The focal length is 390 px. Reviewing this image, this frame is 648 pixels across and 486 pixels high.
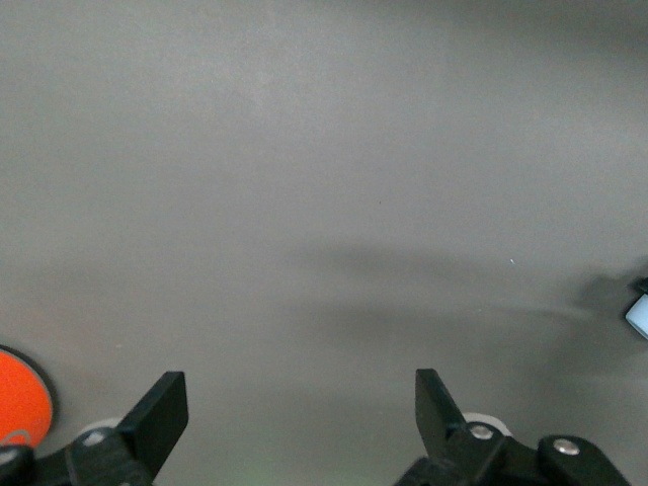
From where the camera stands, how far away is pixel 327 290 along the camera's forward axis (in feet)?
1.73

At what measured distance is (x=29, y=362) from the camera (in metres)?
0.56

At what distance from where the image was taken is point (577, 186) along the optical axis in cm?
49.0

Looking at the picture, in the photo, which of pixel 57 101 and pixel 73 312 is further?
pixel 73 312

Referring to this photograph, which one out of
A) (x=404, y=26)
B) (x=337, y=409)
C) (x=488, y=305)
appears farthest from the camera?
(x=337, y=409)

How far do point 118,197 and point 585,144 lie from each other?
58.8 centimetres

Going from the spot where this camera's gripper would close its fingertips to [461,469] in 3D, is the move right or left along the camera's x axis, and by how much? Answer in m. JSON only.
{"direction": "right", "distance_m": 0.041}

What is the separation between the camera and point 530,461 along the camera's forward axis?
0.331 ft

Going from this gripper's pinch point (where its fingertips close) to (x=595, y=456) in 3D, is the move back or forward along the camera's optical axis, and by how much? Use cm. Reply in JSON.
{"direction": "back", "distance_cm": 6.9}

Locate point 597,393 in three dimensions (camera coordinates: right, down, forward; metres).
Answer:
(0.389, 0.210, 0.559)

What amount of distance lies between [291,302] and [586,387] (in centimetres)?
44.0

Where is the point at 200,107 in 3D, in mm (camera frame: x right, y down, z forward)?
(-152, -169, 472)

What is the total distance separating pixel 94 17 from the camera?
0.45 meters

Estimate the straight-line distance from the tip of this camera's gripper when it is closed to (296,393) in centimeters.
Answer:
42.7

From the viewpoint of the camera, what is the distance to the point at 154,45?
0.46 meters

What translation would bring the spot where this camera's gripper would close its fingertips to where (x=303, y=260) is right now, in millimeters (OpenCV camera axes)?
(-21, -45, 352)

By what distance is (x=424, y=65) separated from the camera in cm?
45.9

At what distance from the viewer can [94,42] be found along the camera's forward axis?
0.46m

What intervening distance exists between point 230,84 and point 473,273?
1.274ft

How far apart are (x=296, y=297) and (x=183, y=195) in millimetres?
196

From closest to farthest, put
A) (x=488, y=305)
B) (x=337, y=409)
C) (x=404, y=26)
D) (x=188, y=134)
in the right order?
(x=404, y=26) → (x=188, y=134) → (x=488, y=305) → (x=337, y=409)

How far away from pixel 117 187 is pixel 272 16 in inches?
11.12

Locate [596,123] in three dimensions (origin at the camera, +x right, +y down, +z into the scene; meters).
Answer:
(0.328, -0.151, 0.472)

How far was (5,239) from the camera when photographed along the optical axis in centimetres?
51.3

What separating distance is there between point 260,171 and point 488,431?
1.409 feet

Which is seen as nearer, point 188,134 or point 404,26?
point 404,26
